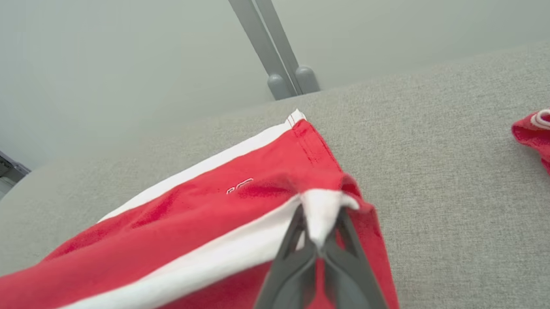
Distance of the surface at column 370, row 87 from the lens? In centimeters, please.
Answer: From where the picture was taken, the surface at column 370, row 87 is about 34 centimetres away.
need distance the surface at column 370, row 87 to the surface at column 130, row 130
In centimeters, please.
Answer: As the crow flies, the surface at column 370, row 87 to the surface at column 130, row 130 is 81 centimetres.
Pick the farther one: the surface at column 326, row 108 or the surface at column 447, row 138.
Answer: Seen from the camera, of the surface at column 326, row 108 and the surface at column 447, row 138 the further one is the surface at column 326, row 108.
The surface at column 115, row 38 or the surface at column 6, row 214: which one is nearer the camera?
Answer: For the surface at column 115, row 38 versus the surface at column 6, row 214, closer to the camera is the surface at column 6, row 214.
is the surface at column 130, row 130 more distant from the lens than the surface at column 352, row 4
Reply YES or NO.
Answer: YES
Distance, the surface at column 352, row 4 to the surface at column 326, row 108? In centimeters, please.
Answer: The segment joining the surface at column 352, row 4 and the surface at column 326, row 108 has a length of 35 centimetres.
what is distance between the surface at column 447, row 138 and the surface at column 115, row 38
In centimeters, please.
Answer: Between the surface at column 447, row 138 and the surface at column 115, row 38, the distance is 75 centimetres.
